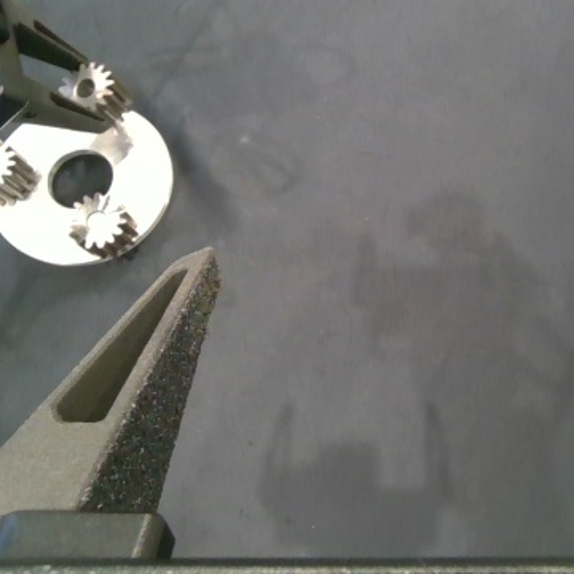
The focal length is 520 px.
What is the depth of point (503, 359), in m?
0.38
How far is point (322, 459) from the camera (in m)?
0.36
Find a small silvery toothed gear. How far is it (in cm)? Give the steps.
Location: (93, 88)
Opposite edges: (88, 109), (108, 70)
Apparent size = √((108 - 88)² + (109 - 70)²) = 44 px
True size ≈ 3.1 cm
Distance from the camera = focal length · true size / apparent size = 520 · 3.1 / 44 = 36.6 cm
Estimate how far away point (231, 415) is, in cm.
36.6
